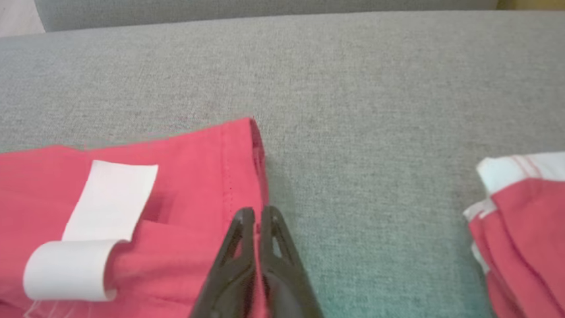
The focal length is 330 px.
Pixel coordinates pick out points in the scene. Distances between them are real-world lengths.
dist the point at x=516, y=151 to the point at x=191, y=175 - 14.8 cm
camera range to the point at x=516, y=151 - 15.9 cm
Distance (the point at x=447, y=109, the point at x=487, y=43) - 6.9 cm
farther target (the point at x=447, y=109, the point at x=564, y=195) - The point at x=447, y=109
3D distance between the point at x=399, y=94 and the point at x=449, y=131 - 3.2 cm
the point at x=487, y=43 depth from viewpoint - 20.9 cm
